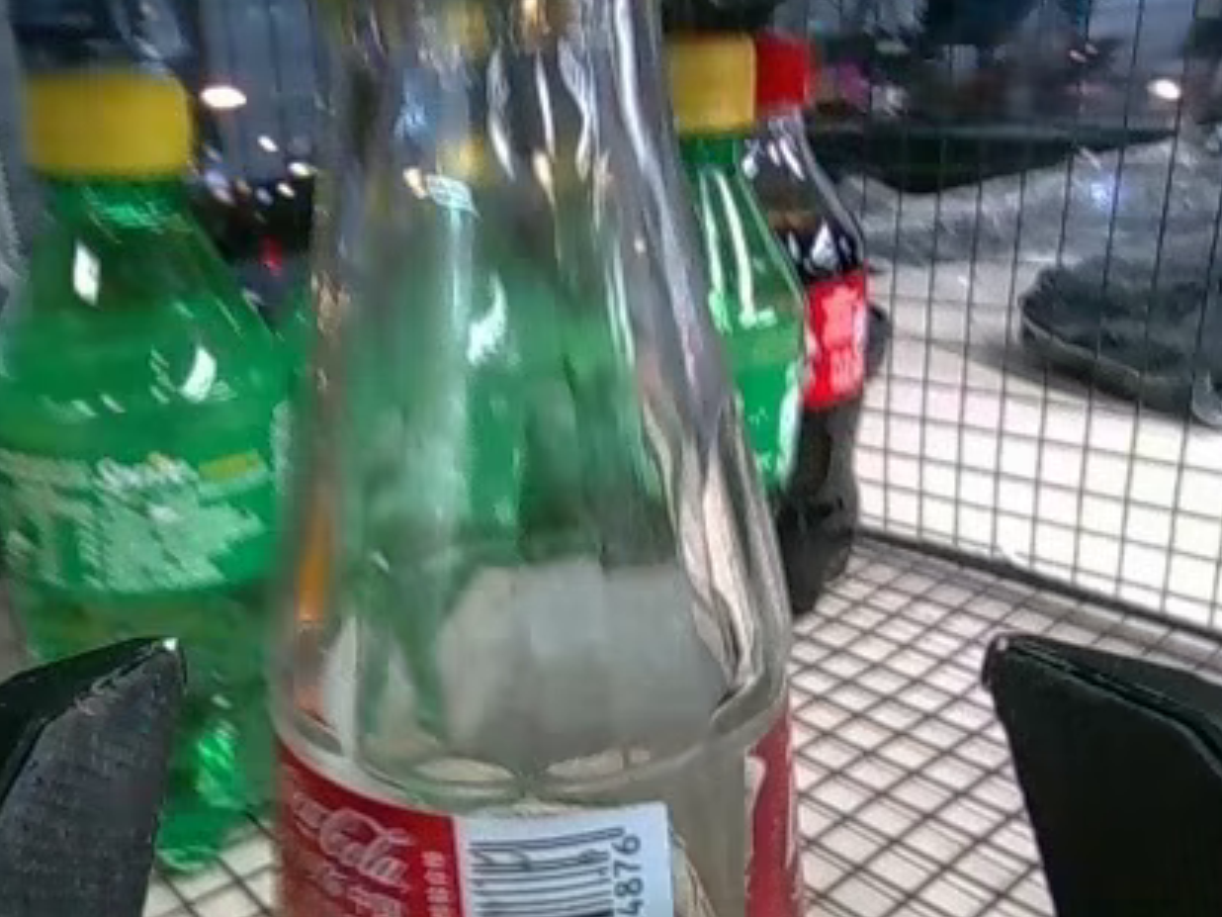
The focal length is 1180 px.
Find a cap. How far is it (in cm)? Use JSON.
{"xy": [99, 123], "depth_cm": 20.7}
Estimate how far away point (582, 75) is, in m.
0.092
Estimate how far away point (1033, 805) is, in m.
0.096
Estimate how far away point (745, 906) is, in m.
0.103
